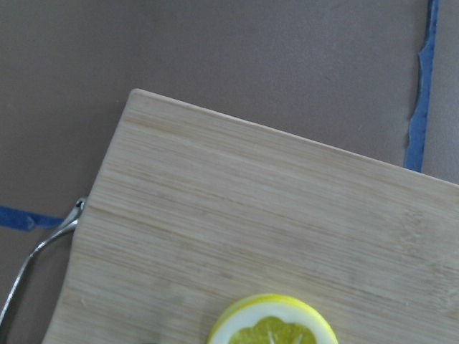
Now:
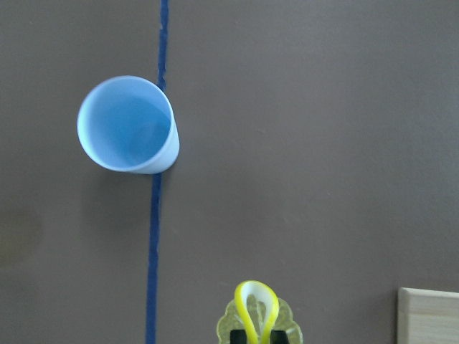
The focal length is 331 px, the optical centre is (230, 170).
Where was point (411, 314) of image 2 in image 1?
[127, 124]
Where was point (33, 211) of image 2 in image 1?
out of view
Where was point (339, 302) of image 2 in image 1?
[37, 102]
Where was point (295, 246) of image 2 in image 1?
[1, 9]
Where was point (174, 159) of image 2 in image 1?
out of view
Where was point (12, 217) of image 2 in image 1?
out of view
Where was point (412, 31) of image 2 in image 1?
out of view
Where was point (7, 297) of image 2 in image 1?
out of view
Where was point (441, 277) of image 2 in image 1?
[216, 98]
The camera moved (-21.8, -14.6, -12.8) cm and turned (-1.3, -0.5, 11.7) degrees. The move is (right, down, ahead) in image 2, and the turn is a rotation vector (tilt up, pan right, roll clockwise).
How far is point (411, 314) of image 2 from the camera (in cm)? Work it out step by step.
In image 1: (127, 124)
Lens distortion: small
Corrected for the turn = (127, 124) rotated by (1.3, 0.5, -11.7) degrees = (122, 138)
Shift in x = 122 - 411 = -289 px
Pixels from centre = 122 - 230 = -108 px
Depth = (focal length * move right - pixels from centre * move ahead) / shift = (331 * (-21.8) - (-108) * (-12.8)) / (-289) = (-7215.8 - 1382.4) / (-289) = -8598.2 / (-289) = 29.8 cm
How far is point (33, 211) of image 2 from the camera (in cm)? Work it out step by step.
In image 1: out of view, so can't triangulate
Depth by eye ≈ 33.6 cm
